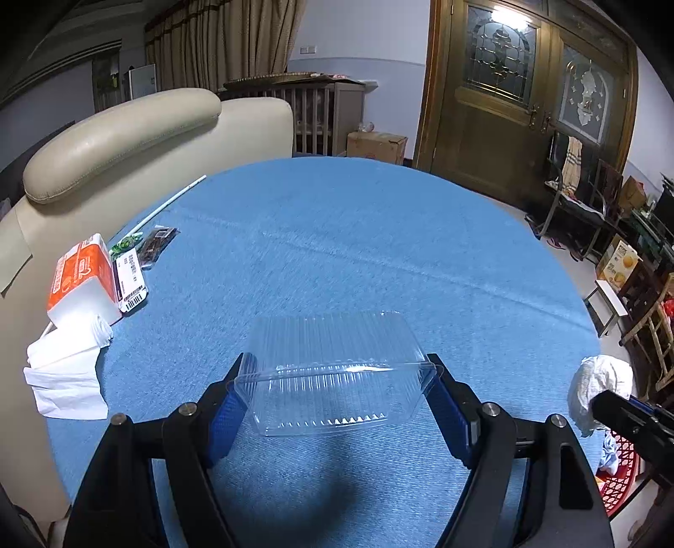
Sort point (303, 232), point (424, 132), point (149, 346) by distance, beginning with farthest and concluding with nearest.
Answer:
point (424, 132), point (303, 232), point (149, 346)

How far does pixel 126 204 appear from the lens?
391 millimetres

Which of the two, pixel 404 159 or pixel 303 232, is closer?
pixel 303 232

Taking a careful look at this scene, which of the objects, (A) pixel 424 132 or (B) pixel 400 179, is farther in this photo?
(A) pixel 424 132

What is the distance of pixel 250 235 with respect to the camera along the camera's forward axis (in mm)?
358

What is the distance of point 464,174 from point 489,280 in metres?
2.427

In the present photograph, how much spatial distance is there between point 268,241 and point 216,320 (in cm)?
14.4

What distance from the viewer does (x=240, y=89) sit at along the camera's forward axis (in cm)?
165.8

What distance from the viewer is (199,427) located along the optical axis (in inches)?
2.58

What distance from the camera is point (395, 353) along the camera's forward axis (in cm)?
10.2

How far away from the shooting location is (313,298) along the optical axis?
27.5 cm

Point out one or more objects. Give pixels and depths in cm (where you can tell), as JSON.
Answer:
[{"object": "blue table", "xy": [379, 236], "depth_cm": 36.6}, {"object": "tissue pack", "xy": [81, 276]}]

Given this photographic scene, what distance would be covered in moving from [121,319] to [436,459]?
1.188ft

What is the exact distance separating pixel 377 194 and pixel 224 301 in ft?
1.149

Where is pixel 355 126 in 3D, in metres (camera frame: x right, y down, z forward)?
(0.186, -1.493, 2.034)

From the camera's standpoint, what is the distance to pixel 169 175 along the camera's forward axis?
467mm

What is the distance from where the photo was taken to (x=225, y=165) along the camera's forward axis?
611 mm

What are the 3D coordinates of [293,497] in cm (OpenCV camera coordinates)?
(-3.0, 14.7, 13.8)
